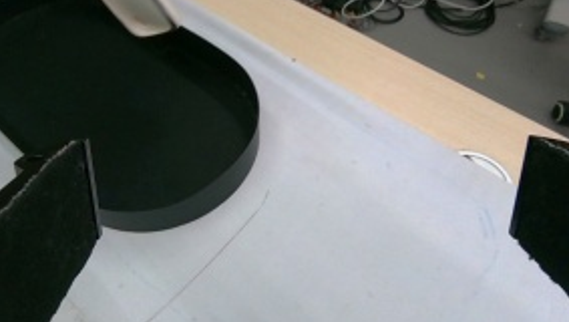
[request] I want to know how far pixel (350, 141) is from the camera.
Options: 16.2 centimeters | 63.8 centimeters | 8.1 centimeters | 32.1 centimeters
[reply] 32.1 centimeters
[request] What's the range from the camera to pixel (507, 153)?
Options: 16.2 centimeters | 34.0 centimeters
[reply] 34.0 centimeters
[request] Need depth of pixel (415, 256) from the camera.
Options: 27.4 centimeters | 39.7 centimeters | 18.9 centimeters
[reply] 27.4 centimeters
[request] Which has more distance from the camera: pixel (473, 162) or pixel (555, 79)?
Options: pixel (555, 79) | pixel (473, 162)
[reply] pixel (555, 79)
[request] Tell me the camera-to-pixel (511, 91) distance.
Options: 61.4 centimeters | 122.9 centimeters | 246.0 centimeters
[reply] 122.9 centimeters
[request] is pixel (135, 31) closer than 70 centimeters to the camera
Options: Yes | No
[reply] Yes
